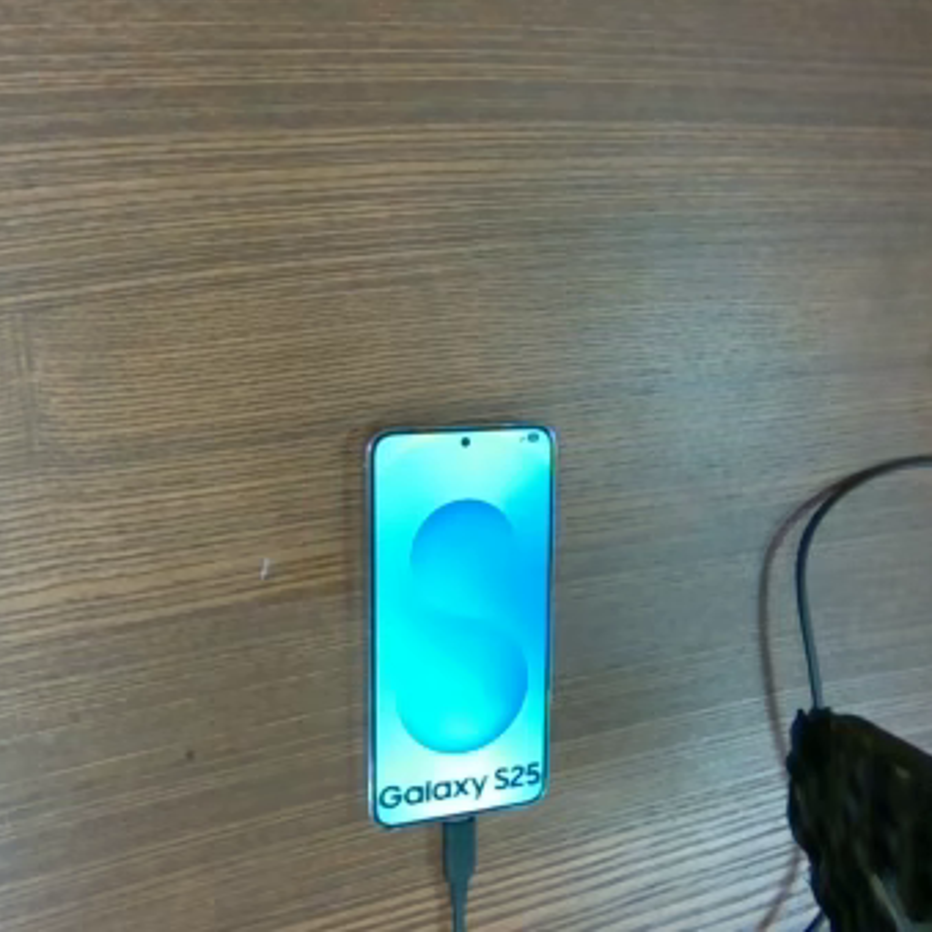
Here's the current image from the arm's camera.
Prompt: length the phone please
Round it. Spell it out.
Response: fourteen centimetres

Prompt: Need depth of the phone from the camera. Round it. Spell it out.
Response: thirty-one centimetres

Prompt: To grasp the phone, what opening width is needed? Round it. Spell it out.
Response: seven centimetres

